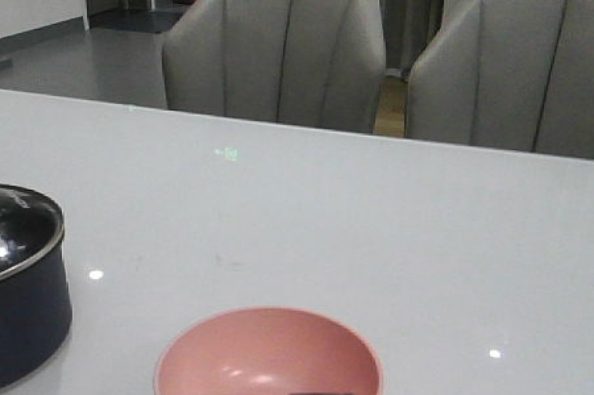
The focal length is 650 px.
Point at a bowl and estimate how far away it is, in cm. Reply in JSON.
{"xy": [260, 353], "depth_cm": 43.9}
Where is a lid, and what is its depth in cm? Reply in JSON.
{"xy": [0, 228], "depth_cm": 46.6}
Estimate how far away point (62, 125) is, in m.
0.939
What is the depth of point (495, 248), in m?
0.627
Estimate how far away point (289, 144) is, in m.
0.877
